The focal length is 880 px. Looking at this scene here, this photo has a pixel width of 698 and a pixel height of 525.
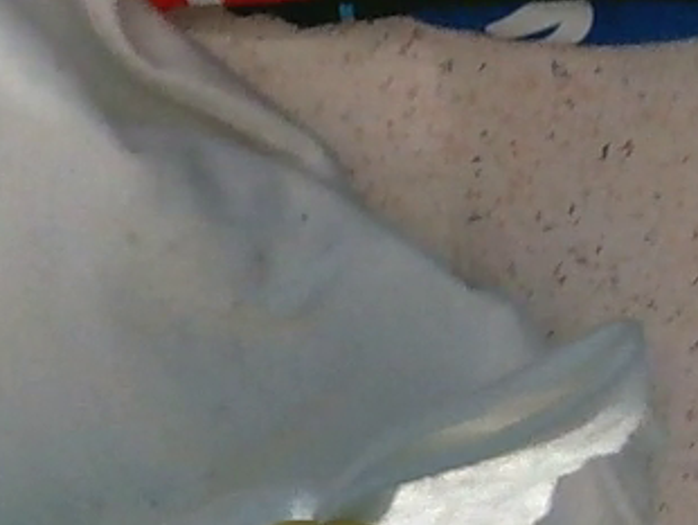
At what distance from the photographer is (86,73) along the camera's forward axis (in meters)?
0.213

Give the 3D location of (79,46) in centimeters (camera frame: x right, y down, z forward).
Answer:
(-6.6, -5.3, 21.2)

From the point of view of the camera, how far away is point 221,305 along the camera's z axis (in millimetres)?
227

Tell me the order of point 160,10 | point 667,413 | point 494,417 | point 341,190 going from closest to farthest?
point 494,417
point 160,10
point 341,190
point 667,413

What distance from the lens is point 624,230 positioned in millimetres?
244

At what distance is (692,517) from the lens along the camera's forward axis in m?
0.259

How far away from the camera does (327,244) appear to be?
228mm

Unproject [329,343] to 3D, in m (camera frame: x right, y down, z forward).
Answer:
(-0.005, 0.021, 0.232)

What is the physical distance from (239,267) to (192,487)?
2.36 inches

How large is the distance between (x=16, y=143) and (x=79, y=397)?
0.217ft

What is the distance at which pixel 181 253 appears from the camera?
0.223 meters

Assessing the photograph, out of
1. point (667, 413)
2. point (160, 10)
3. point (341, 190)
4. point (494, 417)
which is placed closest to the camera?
point (494, 417)

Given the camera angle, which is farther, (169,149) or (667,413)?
(667,413)

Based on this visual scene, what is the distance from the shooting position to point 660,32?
22.0cm

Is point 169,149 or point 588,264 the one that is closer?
point 169,149

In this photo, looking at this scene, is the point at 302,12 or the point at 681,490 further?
the point at 681,490

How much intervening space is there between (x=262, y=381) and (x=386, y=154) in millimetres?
67

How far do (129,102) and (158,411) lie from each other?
0.079m

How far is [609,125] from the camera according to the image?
9.40 inches

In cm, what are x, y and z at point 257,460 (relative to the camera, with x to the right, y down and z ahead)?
(-2.4, 5.2, 23.2)

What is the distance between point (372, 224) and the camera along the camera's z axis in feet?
0.747

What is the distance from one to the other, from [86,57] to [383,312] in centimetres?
9.9

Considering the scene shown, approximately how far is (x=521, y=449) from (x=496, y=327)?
4.05 inches
